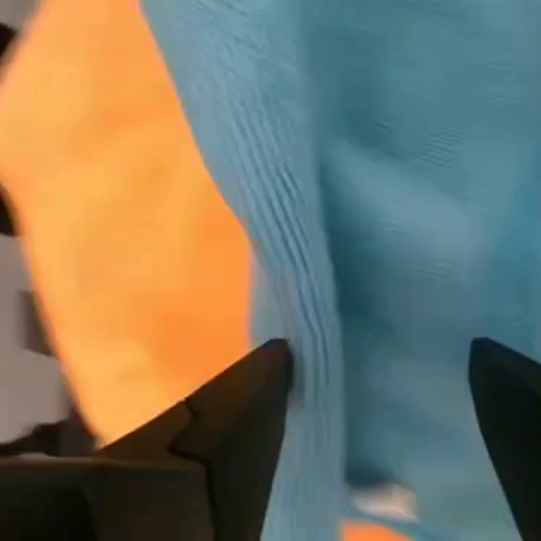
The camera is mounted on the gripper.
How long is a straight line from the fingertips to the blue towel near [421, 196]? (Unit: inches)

2.2

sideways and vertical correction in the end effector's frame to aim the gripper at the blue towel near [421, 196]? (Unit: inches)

right by 0.5; up by 1.0

